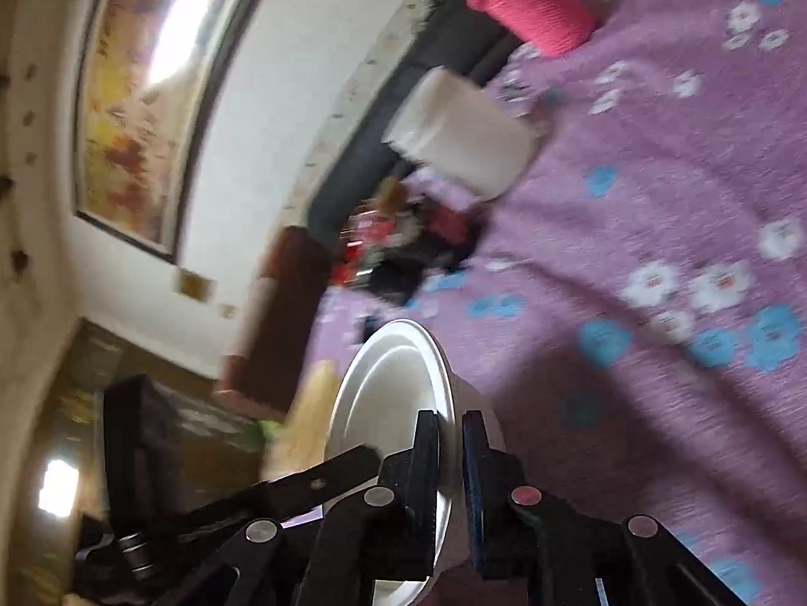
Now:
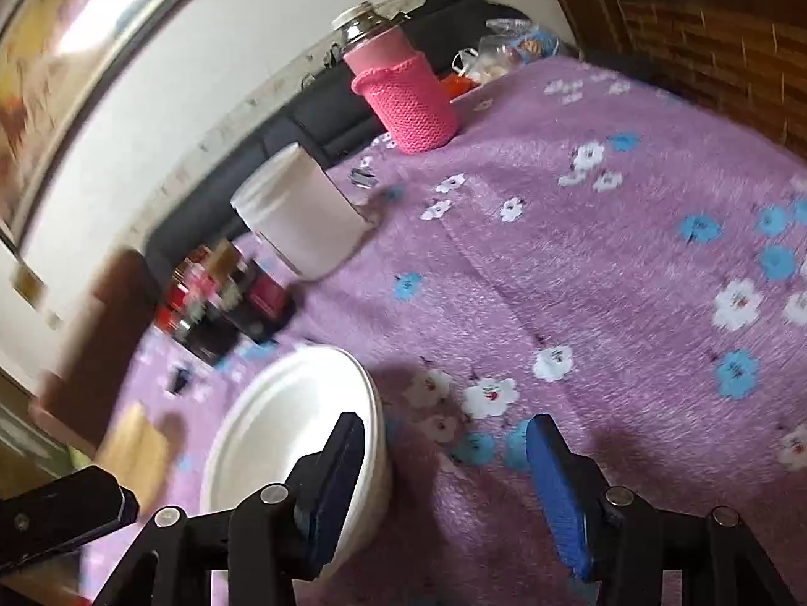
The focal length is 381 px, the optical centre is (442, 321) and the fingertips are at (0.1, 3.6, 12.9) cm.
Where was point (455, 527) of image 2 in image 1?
[692, 446]
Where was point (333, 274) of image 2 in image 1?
[515, 187]
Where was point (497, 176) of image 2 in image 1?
[656, 56]
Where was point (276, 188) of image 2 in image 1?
[432, 112]
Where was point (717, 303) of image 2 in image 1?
out of view
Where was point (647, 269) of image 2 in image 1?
out of view
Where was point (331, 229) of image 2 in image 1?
[500, 144]
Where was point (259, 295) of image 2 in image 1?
[439, 224]
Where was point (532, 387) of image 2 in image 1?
[763, 269]
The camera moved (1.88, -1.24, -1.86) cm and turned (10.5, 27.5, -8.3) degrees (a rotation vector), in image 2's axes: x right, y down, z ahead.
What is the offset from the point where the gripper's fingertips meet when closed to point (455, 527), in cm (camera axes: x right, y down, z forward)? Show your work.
Match in image 1: (692, 446)
Lens distortion: too large to triangulate
Depth ≈ 14.6 cm
Right of the camera ≈ 0.6 cm
Down from the camera ≈ 8.8 cm
From the fingertips = (right, down, depth) − fingertips = (0.6, 8.8, 14.6) − (0.1, 3.6, 12.9) = (0.5, 5.2, 1.7) cm
If I closed now, would that point be between the fingertips? no
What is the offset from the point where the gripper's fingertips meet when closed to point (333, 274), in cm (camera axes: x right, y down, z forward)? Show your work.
Match in image 1: (515, 187)
Lens distortion: too large to triangulate
Depth ≈ 32.6 cm
Right of the camera ≈ -9.6 cm
Down from the camera ≈ -4.2 cm
From the fingertips = (right, down, depth) − fingertips = (-9.6, -4.2, 32.6) − (0.1, 3.6, 12.9) = (-9.7, -7.8, 19.7) cm
If I closed now, would that point be between the fingertips? no
